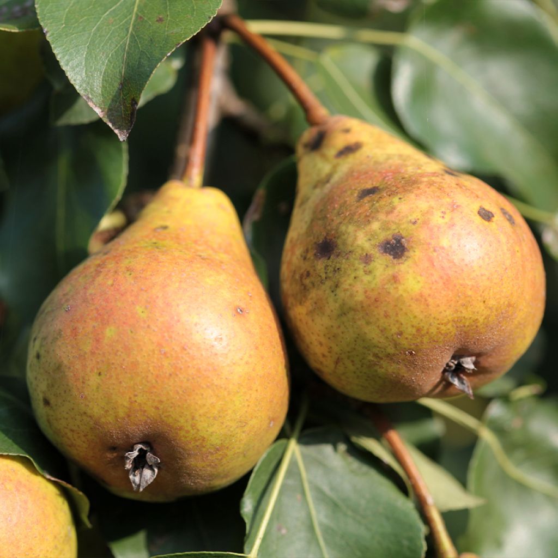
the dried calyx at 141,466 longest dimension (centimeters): 1.1
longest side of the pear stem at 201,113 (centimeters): 4.1
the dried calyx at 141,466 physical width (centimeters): 0.8
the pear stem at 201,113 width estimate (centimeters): 0.4
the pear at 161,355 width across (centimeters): 5.6
